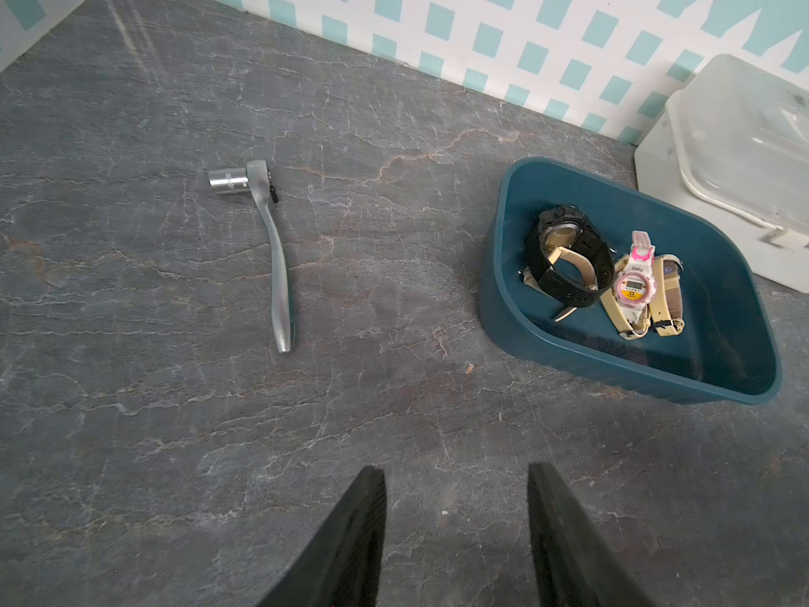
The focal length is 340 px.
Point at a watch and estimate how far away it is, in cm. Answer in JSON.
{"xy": [564, 230], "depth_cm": 30.1}
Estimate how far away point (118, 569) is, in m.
0.166
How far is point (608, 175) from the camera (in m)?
0.427
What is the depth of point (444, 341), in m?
0.267
